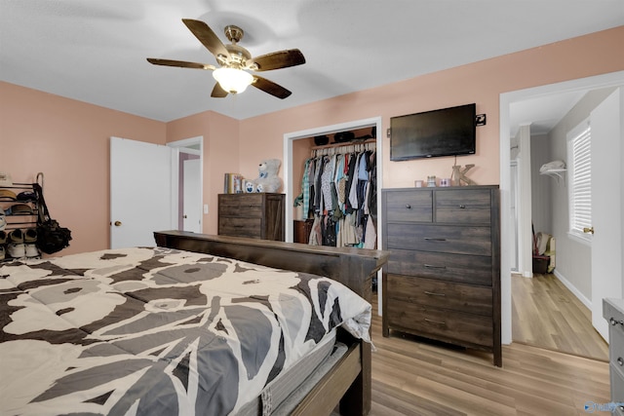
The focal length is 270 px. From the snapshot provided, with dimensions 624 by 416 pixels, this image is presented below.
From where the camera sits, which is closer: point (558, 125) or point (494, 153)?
point (494, 153)

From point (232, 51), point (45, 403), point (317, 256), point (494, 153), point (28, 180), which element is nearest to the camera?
point (45, 403)

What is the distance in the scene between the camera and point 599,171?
230 cm

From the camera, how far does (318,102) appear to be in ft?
10.4

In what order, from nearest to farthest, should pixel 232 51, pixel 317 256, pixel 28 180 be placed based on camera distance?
pixel 317 256, pixel 232 51, pixel 28 180

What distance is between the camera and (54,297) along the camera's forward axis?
1.00 m

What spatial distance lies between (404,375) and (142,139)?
4.09 metres

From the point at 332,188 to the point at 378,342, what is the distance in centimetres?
195

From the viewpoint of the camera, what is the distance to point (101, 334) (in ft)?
2.42

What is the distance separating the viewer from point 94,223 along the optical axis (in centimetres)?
326

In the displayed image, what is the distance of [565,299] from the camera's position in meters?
3.13

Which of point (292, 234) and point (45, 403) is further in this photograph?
point (292, 234)

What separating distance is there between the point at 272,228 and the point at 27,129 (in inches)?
107

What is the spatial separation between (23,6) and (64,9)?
0.23 m

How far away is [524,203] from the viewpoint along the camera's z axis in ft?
13.7

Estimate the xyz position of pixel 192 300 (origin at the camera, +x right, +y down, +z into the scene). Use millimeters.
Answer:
(-431, 334, 979)

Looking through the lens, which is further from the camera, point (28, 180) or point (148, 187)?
point (148, 187)

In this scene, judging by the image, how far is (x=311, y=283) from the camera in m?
1.15

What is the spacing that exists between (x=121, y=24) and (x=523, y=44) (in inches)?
115

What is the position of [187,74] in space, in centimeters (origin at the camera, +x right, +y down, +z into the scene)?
(-116, -125, 254)

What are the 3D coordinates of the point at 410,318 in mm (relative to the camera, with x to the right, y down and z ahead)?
(819, 911, 2246)

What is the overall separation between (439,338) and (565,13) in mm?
2407

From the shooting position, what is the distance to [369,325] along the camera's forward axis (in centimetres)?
134
